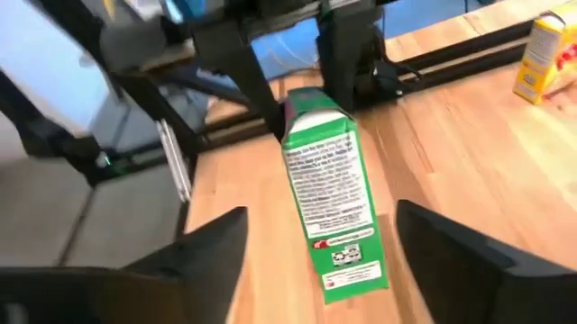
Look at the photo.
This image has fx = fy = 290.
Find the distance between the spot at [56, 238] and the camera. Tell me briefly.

1934 mm.

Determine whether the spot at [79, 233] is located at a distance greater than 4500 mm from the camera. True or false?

false

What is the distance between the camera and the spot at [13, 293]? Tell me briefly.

36 mm.

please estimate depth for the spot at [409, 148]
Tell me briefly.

The camera is 461 mm from the spot at [409, 148].

